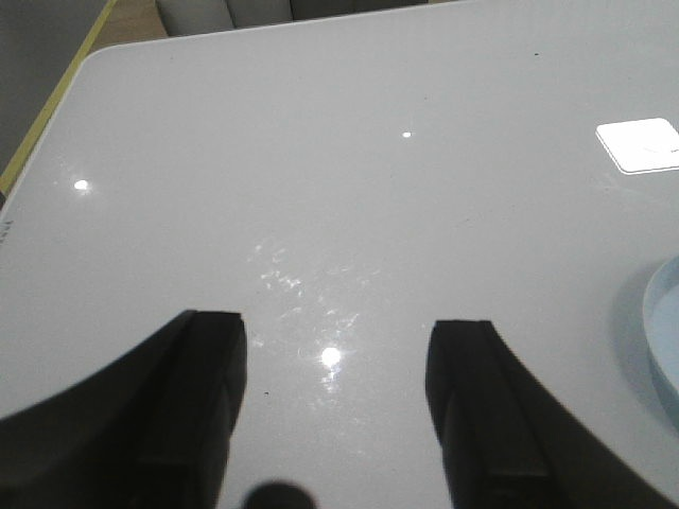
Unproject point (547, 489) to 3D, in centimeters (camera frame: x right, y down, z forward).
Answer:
(2.9, 3.6, 7.2)

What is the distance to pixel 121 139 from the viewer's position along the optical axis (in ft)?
2.035

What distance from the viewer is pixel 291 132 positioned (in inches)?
23.46

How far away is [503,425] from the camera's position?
0.082 meters

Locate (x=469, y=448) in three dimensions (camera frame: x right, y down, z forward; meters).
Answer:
(0.020, 0.034, 0.082)

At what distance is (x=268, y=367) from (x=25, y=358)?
0.660 ft

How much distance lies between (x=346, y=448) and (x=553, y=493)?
0.298 m

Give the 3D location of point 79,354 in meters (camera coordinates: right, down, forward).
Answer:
(-0.209, 0.099, 0.419)

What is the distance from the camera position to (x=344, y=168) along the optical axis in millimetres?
542

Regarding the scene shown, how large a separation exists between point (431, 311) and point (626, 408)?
0.144 m

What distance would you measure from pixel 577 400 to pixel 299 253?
0.245 m

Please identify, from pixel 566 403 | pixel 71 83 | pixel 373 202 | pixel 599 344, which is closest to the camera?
pixel 566 403

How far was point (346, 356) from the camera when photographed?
0.392 m

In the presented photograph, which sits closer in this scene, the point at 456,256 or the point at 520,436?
the point at 520,436

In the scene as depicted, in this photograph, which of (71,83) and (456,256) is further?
(71,83)

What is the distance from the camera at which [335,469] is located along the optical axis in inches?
13.34

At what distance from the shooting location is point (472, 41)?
68.9cm

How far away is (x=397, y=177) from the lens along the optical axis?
1.714ft

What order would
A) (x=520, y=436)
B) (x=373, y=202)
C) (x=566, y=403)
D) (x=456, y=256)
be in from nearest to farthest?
1. (x=520, y=436)
2. (x=566, y=403)
3. (x=456, y=256)
4. (x=373, y=202)

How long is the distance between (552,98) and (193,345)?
0.576 m

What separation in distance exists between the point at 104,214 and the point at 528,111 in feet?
1.515

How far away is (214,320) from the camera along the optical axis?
0.361 feet

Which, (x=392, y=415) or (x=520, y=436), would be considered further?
(x=392, y=415)
